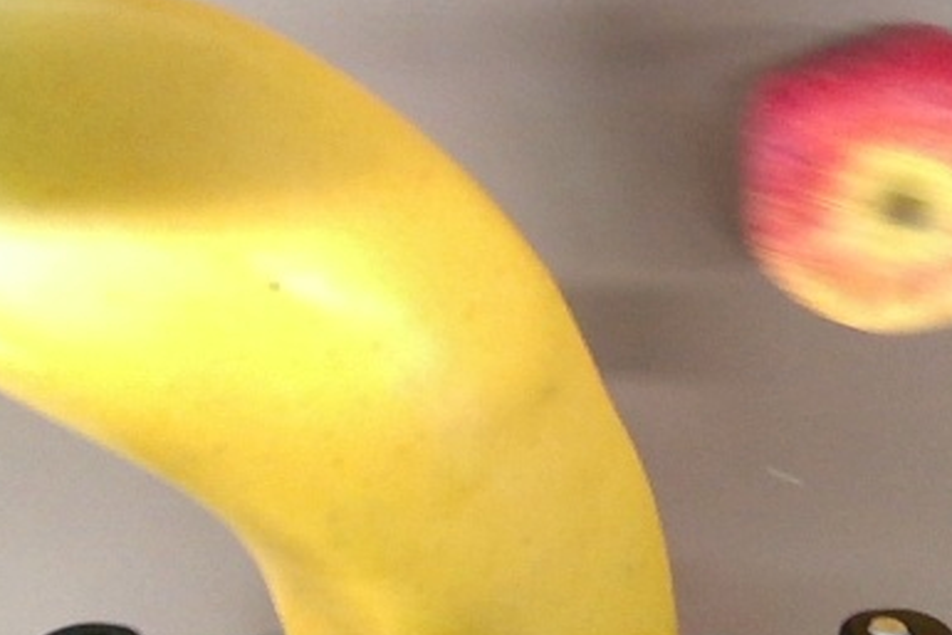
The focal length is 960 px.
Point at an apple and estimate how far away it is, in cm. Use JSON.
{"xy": [901, 189], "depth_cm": 20.4}
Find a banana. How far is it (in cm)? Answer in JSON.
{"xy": [114, 198], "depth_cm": 8.3}
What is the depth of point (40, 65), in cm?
8.7
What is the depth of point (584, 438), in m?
0.098
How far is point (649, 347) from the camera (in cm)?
29.4
